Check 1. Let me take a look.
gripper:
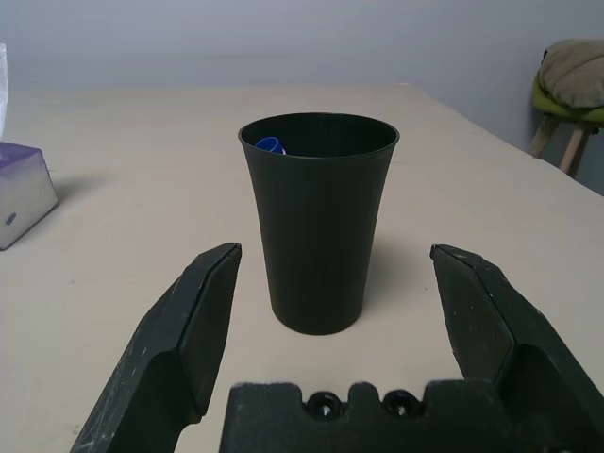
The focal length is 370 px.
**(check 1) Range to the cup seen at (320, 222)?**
18.7 centimeters.

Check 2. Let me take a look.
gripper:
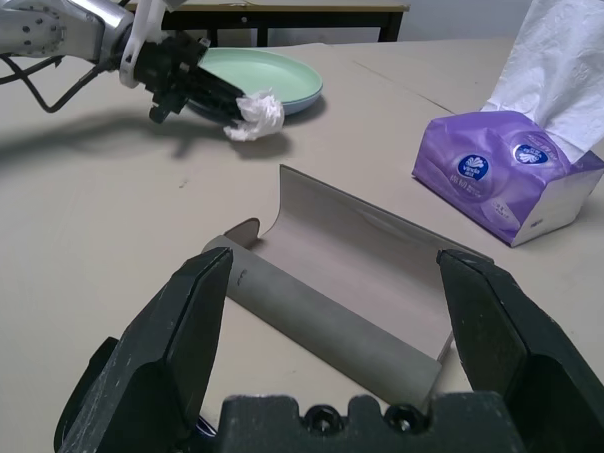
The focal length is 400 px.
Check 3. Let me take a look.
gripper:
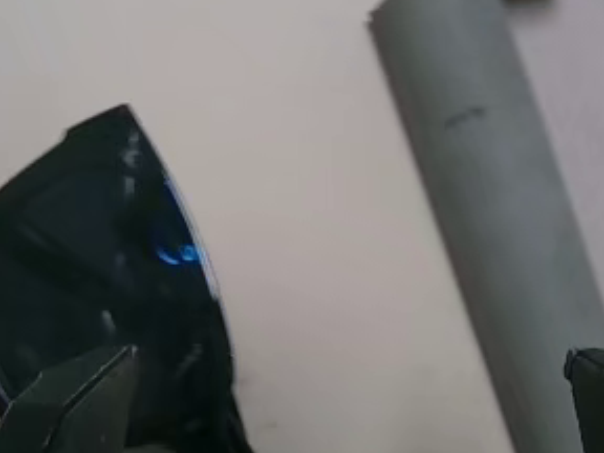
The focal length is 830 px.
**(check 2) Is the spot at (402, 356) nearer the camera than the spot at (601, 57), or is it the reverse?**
The spot at (402, 356).

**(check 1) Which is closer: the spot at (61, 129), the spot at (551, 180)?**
The spot at (551, 180).

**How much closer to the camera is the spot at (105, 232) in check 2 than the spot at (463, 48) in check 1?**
105.9 centimeters.

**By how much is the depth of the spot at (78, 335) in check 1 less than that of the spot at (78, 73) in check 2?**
29.4 centimeters.

